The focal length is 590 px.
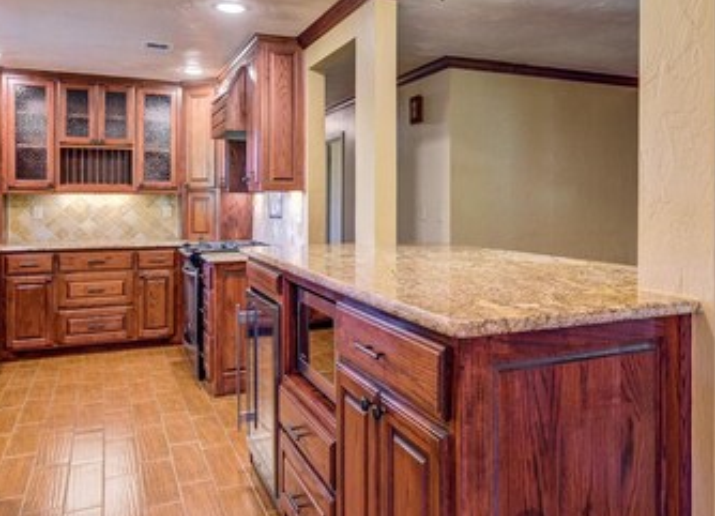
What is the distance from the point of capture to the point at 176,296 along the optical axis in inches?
198

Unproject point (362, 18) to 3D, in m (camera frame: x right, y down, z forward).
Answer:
(0.02, -1.28, 3.02)

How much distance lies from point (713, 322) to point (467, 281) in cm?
58

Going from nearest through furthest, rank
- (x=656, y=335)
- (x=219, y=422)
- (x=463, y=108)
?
(x=656, y=335), (x=219, y=422), (x=463, y=108)

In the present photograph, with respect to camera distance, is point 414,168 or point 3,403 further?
point 414,168

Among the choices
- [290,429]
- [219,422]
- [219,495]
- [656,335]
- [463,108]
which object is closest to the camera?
[656,335]

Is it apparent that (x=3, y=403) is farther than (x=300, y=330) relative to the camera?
Yes

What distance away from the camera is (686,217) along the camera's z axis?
4.64 feet

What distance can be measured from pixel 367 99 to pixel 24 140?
334cm

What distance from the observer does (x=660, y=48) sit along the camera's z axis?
145cm

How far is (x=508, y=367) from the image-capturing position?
1.21 meters

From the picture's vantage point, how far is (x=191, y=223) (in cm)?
539

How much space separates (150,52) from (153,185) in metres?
1.39

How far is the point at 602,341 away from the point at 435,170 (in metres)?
3.60

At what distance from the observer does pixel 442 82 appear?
4.69m

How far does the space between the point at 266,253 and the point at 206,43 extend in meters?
2.20

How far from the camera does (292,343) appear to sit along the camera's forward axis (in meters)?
2.21

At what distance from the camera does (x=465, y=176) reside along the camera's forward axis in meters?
4.66

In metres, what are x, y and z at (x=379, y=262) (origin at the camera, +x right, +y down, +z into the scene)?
(0.08, 0.01, 2.19)

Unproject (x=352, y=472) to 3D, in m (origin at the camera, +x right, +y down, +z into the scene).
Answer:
(-0.02, 0.56, 1.61)

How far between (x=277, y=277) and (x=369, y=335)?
0.81 metres

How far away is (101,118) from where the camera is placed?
4.95 meters

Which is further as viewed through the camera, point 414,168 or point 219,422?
point 414,168
